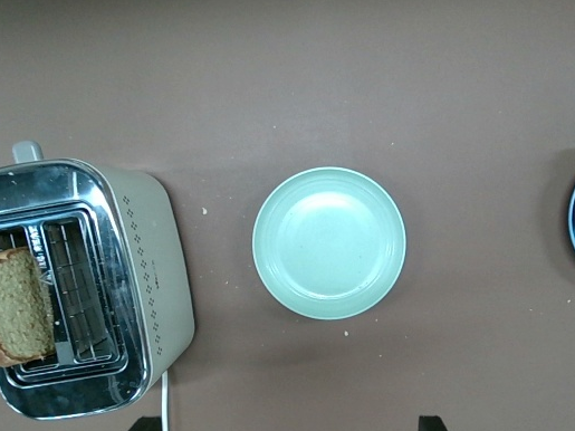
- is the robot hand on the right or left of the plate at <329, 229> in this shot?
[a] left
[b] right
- a
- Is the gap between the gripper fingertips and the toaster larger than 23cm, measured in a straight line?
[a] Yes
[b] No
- a
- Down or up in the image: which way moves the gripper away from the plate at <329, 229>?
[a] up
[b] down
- b
